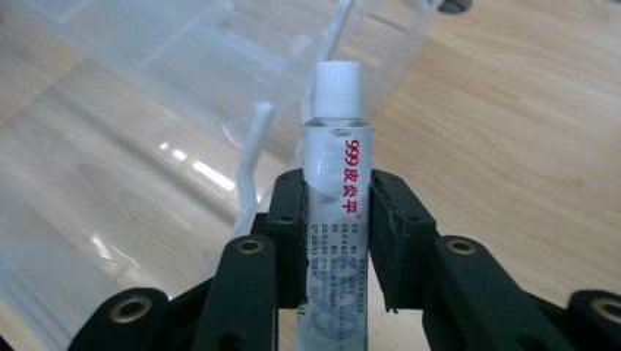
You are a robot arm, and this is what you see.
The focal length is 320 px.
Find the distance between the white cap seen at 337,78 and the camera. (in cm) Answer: 9.2
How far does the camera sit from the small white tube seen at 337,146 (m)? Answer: 0.089
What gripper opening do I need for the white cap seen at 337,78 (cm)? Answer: 1.3
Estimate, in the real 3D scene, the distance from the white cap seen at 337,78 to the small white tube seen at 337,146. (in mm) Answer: 20
